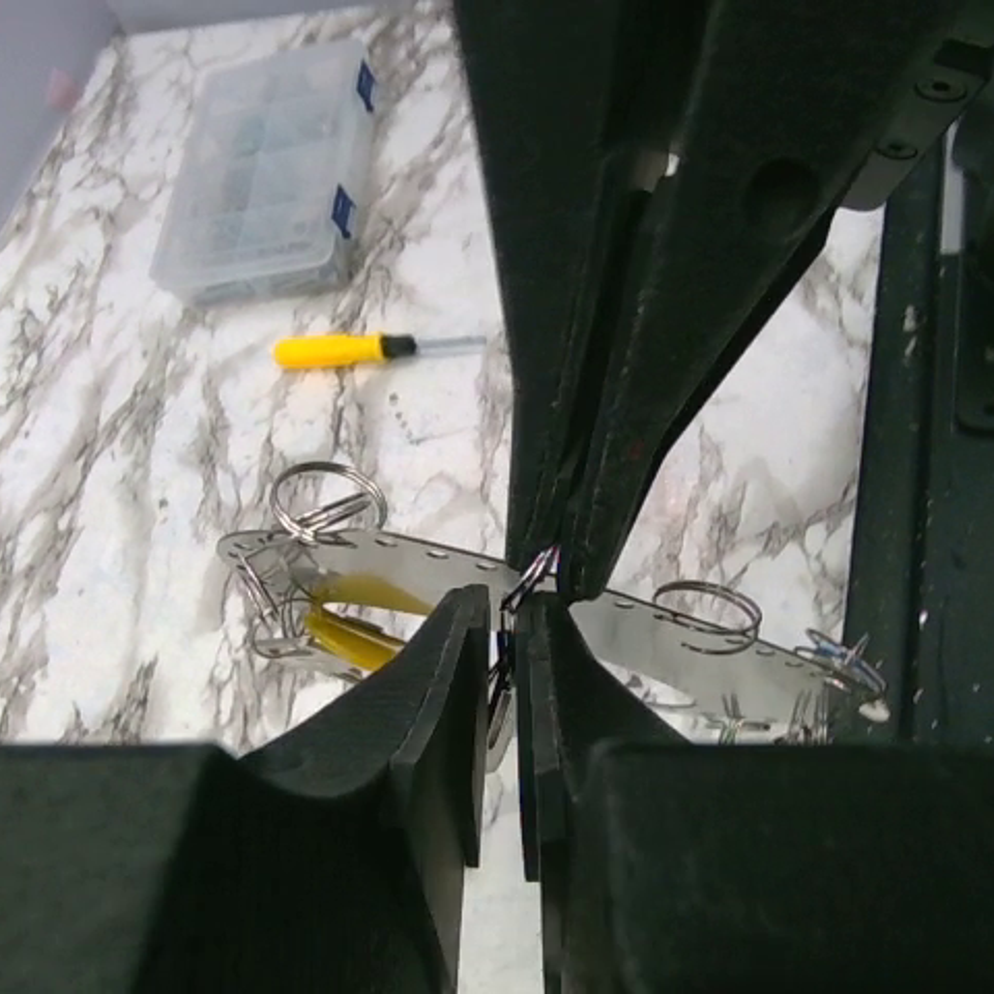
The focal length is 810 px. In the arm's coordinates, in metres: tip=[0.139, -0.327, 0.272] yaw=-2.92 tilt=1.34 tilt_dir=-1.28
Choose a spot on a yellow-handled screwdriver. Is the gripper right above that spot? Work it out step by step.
Yellow-handled screwdriver: at (322, 351)
Spot straight below the gripper: (506, 609)
Error right in the picture ≈ -0.205 m
Error up in the picture ≈ 0.267 m
Picture right, in the arm's axes = (cos(yaw), sin(yaw)) = (cos(-2.92), sin(-2.92)) = (-0.976, -0.220)
Picture up, in the arm's axes = (-sin(yaw), cos(yaw)) = (0.220, -0.976)
Move = error right · picture right + error up · picture up = -0.205 · (-0.976, -0.220) + 0.267 · (0.220, -0.976) = (0.259, -0.215) m
Target = tip + move = (0.139, -0.327) + (0.259, -0.215) = (0.398, -0.542) m
Length of the move = √(0.259² + (-0.215)²) = 0.337 m
Lined up (within 0.02 m)? 0.337 ≥ 0.02, so no
